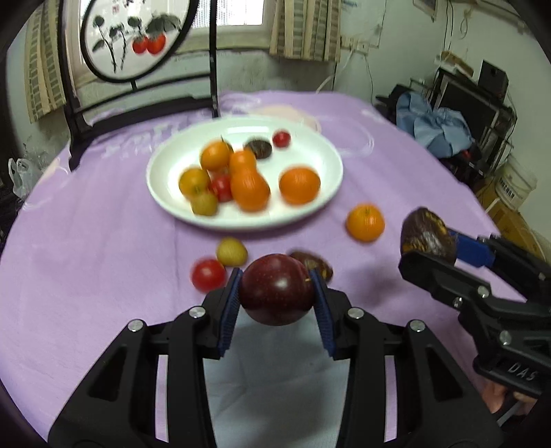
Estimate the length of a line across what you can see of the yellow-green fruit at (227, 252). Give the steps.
True size ≈ 2.7 cm
Edge pixels: (216, 252), (247, 252)
Size in the image = 247 − 216 = 31 px
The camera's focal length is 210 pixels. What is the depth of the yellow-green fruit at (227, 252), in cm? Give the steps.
Distance = focal length × true size / size in the image = 210 × 2.7 / 31 = 18.3 cm
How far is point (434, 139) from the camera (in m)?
0.72
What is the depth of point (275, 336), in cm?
14.8
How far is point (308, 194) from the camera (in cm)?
21.7
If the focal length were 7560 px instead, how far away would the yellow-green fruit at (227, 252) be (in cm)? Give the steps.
Distance = focal length × true size / size in the image = 7560 × 2.7 / 31 = 658.5 cm
